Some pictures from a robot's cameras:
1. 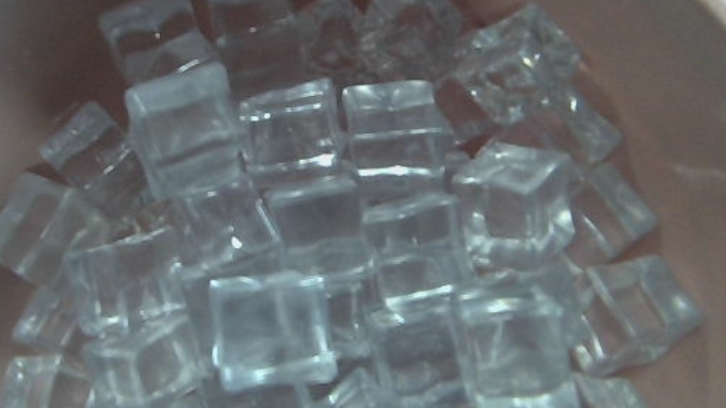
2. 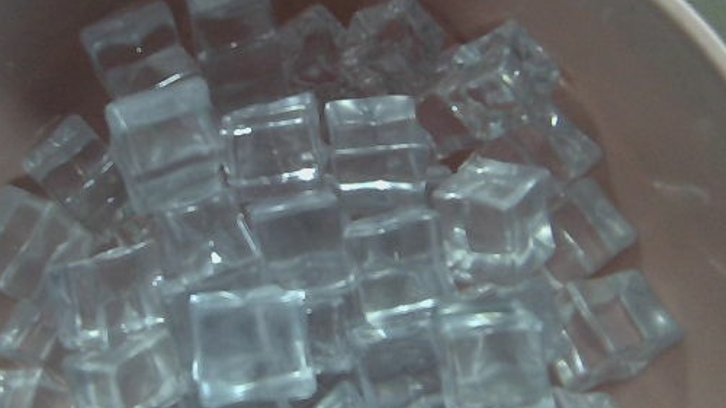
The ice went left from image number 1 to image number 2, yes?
Yes.
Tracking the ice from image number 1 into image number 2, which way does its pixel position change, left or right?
Left.
